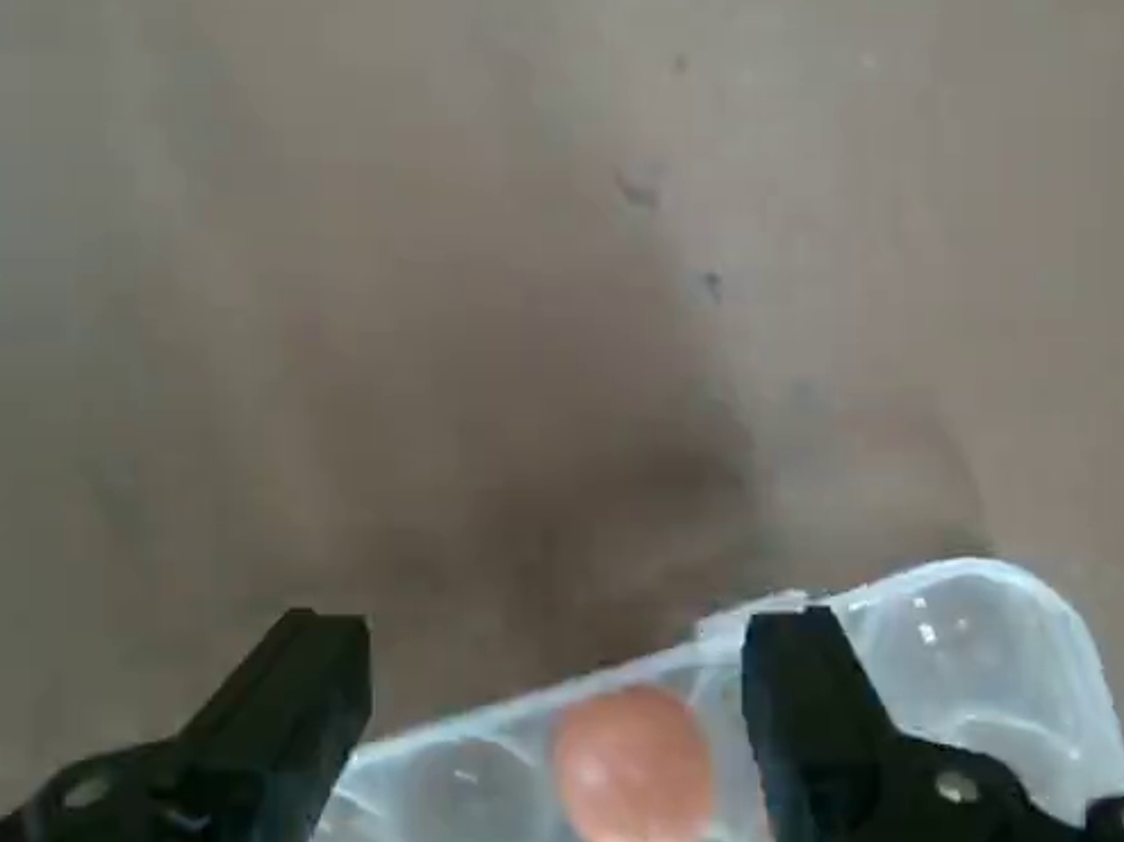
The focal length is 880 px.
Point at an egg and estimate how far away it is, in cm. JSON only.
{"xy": [629, 749], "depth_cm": 22.5}
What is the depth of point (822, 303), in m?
0.25
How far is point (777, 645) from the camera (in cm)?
11.9
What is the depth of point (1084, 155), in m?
0.24
